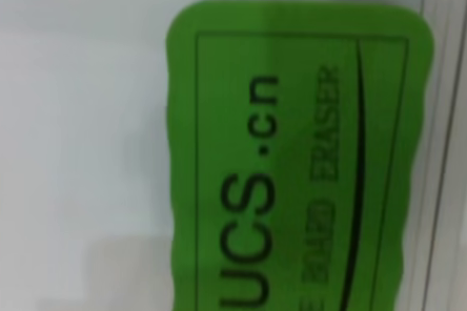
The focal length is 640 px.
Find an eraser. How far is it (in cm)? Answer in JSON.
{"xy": [297, 204], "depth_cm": 17.0}
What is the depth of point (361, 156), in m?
0.166
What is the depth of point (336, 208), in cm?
17.0
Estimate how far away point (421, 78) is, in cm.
16.1
